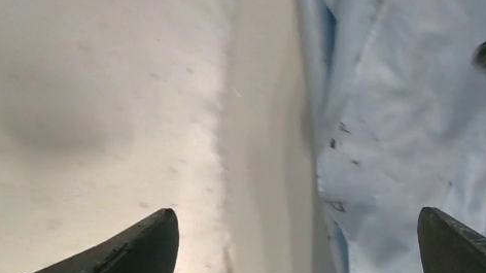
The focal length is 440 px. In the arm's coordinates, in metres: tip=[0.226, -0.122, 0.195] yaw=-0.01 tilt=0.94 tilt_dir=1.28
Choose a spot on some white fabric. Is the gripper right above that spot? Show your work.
White fabric: at (48, 19)
Going straight down, the gripper lands at: (207, 189)
Error right in the picture: about -0.102 m
Error up in the picture: about 0.111 m
Picture right, in the arm's axes = (cos(yaw), sin(yaw)) = (cos(-0.01), sin(-0.01)) = (1.000, -0.010)
Picture up, in the arm's axes = (-sin(yaw), cos(yaw)) = (0.010, 1.000)
Move = error right * picture right + error up * picture up = -0.102 * (1.000, -0.010) + 0.111 * (0.010, 1.000) = (-0.101, 0.112) m
New position = tip + move = (0.226, -0.122) + (-0.101, 0.112) = (0.125, -0.010) m
Length of the move = sqrt((-0.101)^2 + 0.112^2) = 0.151 m
Lined up (within 0.02 m)? 0.151 >= 0.02, so no
